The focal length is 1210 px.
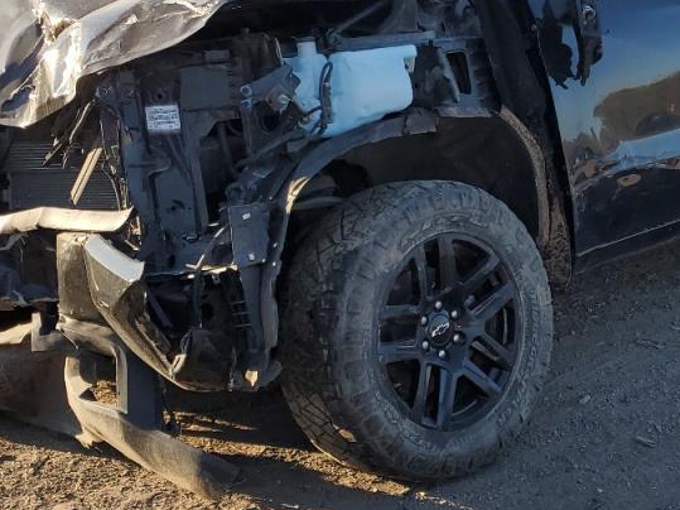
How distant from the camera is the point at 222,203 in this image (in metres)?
3.45

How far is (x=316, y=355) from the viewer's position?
11.4 ft

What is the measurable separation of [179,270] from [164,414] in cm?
84

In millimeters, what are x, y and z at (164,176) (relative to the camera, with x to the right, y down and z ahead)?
(-479, -221, 3442)

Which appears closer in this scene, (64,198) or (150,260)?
(150,260)

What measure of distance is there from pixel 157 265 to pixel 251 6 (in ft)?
2.50

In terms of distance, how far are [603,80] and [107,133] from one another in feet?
5.77

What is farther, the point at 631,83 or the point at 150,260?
the point at 631,83

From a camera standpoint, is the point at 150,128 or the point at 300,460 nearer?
the point at 150,128

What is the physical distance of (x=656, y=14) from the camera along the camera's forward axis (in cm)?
440

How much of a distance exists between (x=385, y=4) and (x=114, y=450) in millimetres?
1630

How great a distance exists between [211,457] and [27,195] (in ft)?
4.50

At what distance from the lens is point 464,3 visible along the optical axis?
392 centimetres

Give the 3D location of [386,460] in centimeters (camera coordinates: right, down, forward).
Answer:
(14, 60, 359)

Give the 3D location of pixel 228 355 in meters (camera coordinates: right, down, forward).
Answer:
(-0.30, 0.28, 3.44)

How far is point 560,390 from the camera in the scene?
4.57m

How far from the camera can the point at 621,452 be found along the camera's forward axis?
13.2 ft

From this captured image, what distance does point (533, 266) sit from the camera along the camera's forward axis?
3.87 meters

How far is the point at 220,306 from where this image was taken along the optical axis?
3.45 meters

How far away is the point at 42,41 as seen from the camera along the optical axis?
366cm

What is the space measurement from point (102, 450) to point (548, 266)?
5.33 feet
